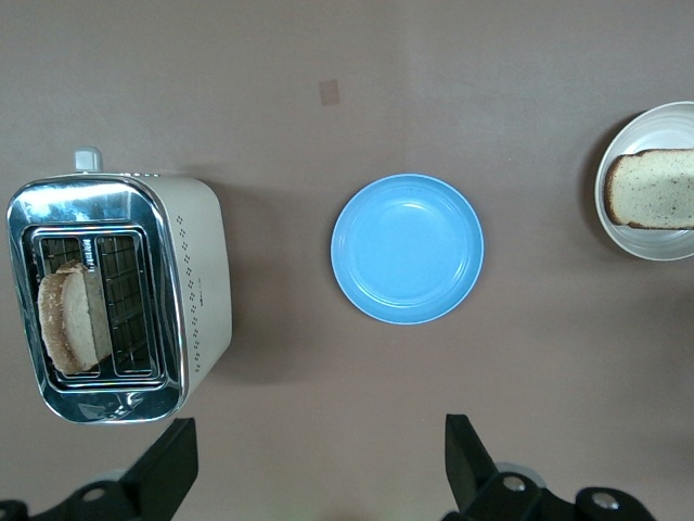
Q1. Which is more close to camera, the blue plate at column 408, row 241 or the toaster at column 145, row 232?
A1. the toaster

Q2. what depth is the bread slice at column 648, row 183 at
A2. around 0.536 m

Q3. Give your best guess for how wide the blue plate at column 408, row 241 is.
A3. around 0.200 m

